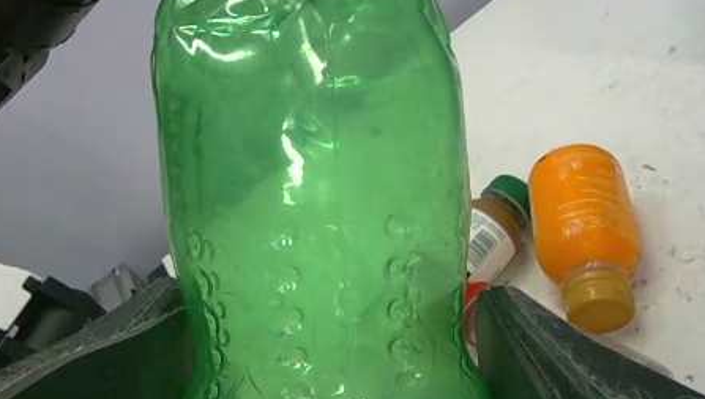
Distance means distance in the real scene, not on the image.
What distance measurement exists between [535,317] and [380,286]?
0.094 ft

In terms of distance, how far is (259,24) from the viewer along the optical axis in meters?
0.112

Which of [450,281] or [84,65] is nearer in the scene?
[450,281]

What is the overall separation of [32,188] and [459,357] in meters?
0.712

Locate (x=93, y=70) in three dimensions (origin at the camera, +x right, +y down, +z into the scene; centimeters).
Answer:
(-27.0, -13.5, 71.6)

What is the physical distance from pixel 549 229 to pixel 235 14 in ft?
1.131

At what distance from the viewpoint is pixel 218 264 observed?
113 mm

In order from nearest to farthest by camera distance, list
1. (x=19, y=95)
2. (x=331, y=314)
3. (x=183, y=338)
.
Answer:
(x=331, y=314), (x=183, y=338), (x=19, y=95)

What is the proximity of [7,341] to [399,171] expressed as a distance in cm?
42.4

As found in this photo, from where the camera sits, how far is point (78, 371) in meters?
0.091

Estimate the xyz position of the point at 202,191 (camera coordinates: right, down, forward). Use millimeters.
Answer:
(-25, -1, 113)

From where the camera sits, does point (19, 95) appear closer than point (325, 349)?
No

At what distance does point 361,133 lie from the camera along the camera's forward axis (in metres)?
0.111

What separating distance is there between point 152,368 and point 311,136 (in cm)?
4.6

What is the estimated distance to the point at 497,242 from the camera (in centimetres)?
46.4

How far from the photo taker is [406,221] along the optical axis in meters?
0.112

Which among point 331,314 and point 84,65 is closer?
point 331,314

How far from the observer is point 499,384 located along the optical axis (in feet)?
0.402

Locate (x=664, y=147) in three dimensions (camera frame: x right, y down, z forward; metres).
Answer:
(0.232, -0.038, 0.508)

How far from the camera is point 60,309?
0.474 meters

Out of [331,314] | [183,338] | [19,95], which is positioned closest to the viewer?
[331,314]

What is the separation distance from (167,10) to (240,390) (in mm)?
66

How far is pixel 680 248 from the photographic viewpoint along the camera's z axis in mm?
431
